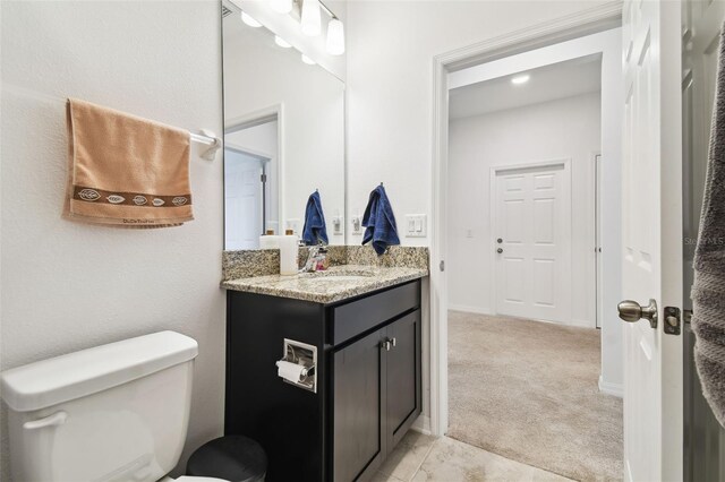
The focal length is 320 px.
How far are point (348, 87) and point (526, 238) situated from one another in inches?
122

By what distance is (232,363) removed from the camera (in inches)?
52.2

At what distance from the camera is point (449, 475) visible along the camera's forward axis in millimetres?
1435

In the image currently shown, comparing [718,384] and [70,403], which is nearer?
[718,384]

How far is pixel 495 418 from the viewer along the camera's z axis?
1874 mm

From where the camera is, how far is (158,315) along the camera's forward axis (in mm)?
1125

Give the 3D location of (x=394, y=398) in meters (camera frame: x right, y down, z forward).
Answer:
(0.15, 0.73, 1.49)

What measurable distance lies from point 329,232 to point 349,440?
1.17 meters

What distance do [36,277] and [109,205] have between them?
261mm

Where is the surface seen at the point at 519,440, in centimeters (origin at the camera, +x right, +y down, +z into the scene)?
(82, 104, 167)

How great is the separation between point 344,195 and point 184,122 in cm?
104

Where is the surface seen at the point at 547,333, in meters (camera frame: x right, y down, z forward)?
(2.01, 1.00, 3.47)

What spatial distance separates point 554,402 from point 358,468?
4.93ft

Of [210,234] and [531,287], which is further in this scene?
[531,287]

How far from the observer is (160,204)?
105cm

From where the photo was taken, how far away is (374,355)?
4.34 ft

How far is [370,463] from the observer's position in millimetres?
1309

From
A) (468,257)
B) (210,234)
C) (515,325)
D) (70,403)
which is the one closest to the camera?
(70,403)

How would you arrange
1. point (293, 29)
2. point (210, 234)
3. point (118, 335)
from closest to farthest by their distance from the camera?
point (118, 335), point (210, 234), point (293, 29)

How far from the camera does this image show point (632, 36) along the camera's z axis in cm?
109

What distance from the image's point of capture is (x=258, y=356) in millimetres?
1241

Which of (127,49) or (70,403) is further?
(127,49)

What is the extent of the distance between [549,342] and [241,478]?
3.17m
